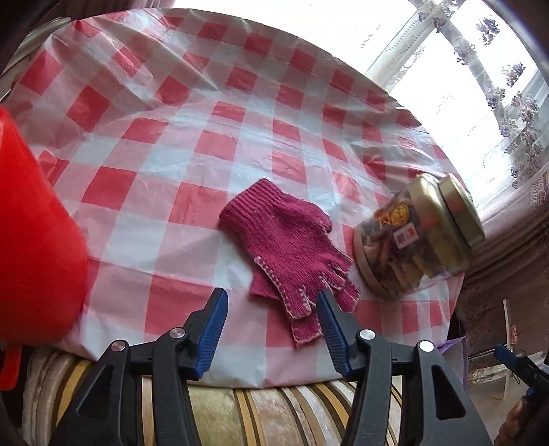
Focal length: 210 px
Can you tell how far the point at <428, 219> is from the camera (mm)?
176 millimeters
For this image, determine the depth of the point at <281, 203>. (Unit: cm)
23.1 centimeters
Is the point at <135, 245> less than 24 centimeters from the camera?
Yes
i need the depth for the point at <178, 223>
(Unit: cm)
20.0 centimeters
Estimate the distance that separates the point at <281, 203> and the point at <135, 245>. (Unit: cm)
15.9 centimeters
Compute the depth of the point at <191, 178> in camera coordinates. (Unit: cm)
23.1 centimeters
